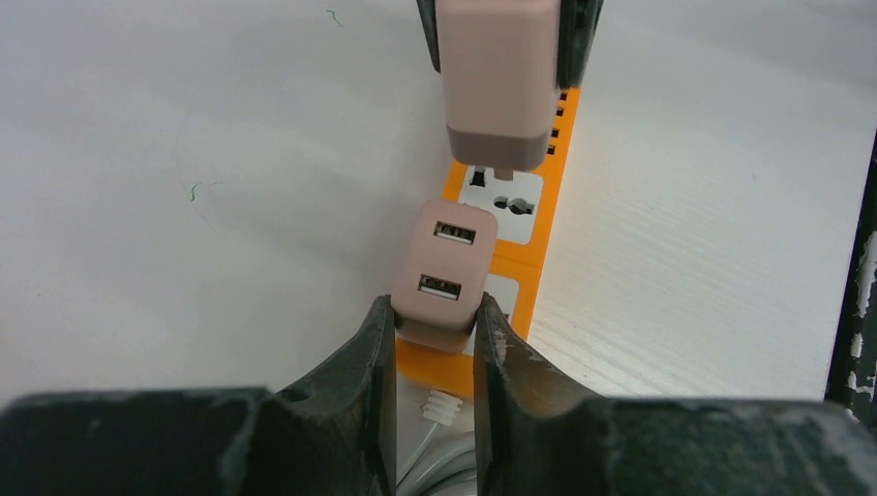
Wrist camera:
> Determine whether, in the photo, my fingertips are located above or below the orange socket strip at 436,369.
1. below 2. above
2.
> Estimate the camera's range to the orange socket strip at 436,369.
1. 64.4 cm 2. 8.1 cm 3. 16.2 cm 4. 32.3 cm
3.
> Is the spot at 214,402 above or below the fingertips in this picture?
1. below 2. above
1.
